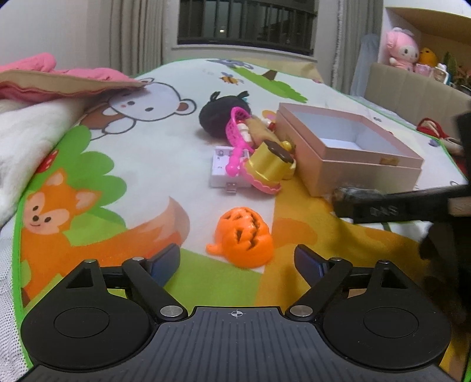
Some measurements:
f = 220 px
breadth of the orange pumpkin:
0.05m
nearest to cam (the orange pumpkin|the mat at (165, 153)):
the orange pumpkin
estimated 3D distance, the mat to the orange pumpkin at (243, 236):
0.21m
